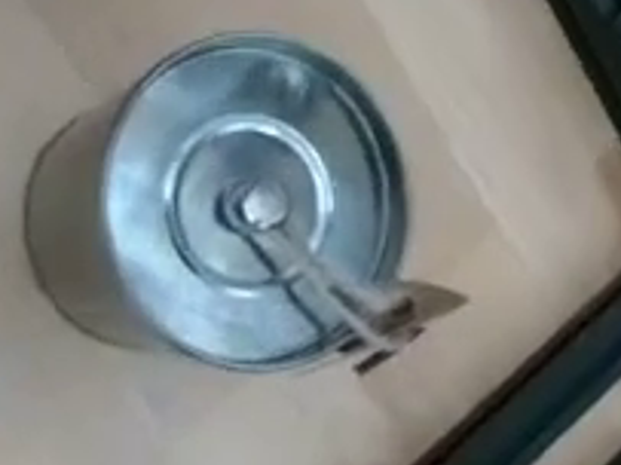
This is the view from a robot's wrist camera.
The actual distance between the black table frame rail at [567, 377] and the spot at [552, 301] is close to 31mm.
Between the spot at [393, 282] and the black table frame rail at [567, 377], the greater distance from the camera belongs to the black table frame rail at [567, 377].
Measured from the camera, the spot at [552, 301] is 372mm away.
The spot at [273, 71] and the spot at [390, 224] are 47mm apart.
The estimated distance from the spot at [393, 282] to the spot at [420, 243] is 105mm.
